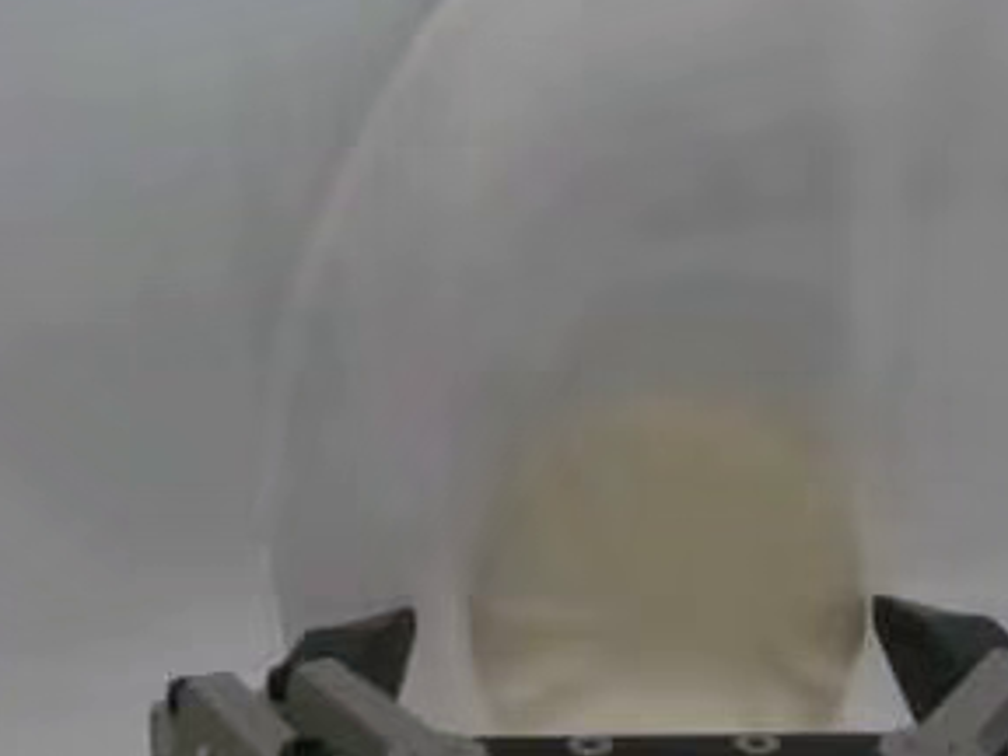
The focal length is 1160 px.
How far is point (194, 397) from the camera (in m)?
0.236
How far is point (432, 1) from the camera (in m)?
0.232
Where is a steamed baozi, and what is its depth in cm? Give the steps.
Pixel: (663, 565)
Endpoints: (486, 565), (857, 558)
Apparent span = √((857 - 486)² + (565 - 558)²) = 371 px
True span ≈ 7.5 cm
Depth = focal length × true span / apparent span = 1160 × 7.5 / 371 = 23.5 cm
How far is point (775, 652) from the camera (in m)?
0.232
